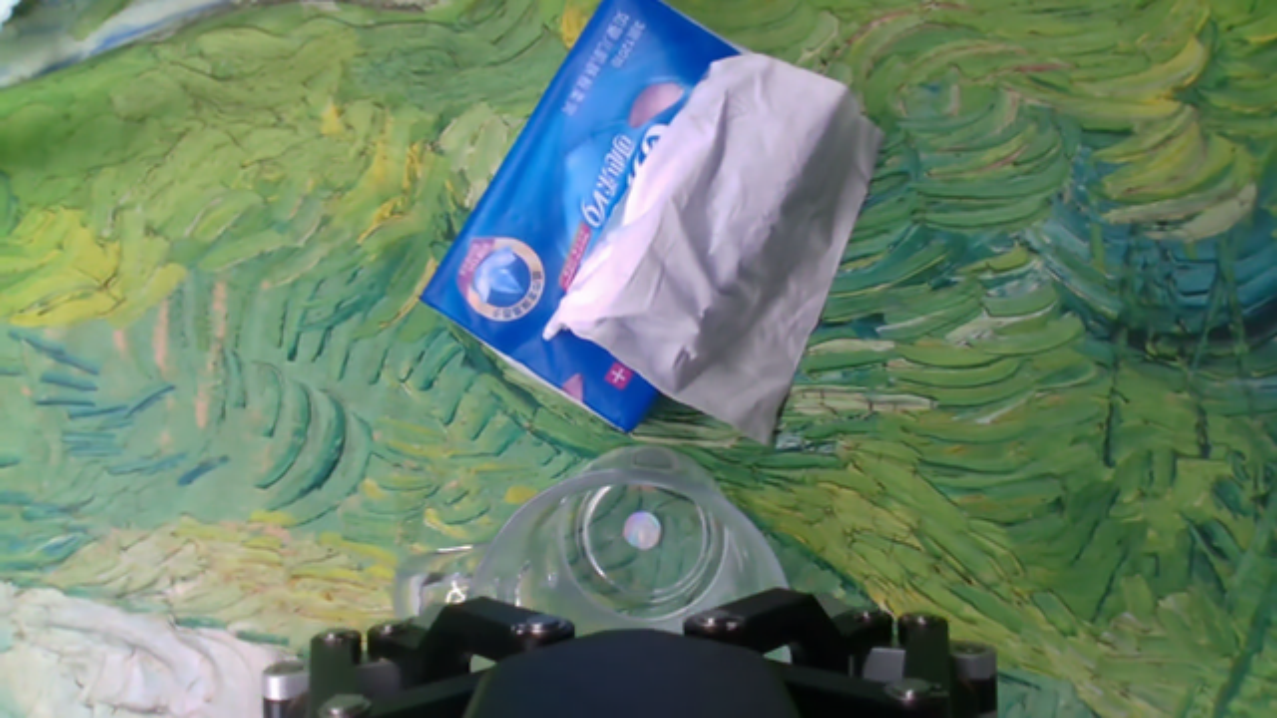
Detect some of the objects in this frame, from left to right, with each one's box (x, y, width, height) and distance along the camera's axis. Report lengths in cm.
- blue tissue pack: [423, 0, 315, 431]; 32.8 cm
- white tissue: [545, 54, 337, 387]; 32.5 cm

